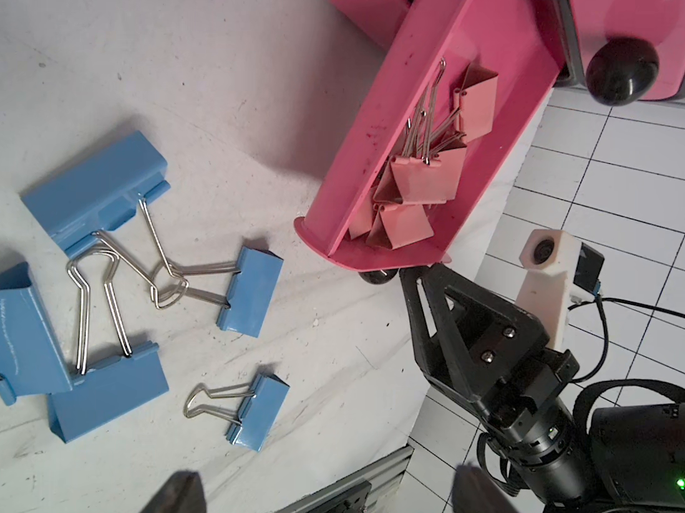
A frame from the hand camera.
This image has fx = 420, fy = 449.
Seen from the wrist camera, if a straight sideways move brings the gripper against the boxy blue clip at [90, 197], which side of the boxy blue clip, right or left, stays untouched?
left
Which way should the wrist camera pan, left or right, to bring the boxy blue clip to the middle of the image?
left
